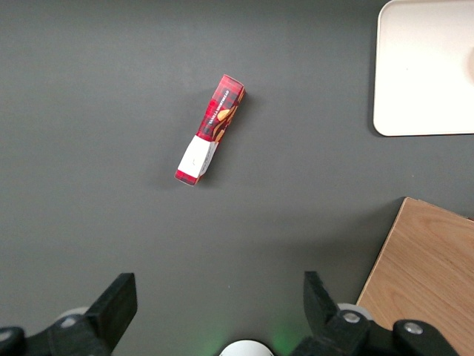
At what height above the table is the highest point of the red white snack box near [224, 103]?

99 mm

